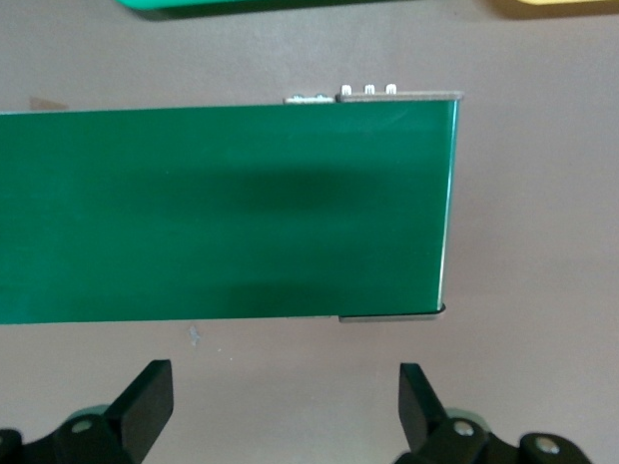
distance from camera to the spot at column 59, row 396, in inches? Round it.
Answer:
16 inches.
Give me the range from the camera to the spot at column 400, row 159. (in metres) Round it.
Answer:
0.25 metres.
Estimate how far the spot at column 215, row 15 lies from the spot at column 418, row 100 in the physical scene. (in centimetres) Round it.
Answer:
17 centimetres.
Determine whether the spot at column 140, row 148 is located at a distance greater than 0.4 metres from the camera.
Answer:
Nope.
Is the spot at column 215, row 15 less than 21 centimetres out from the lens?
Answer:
Nope.
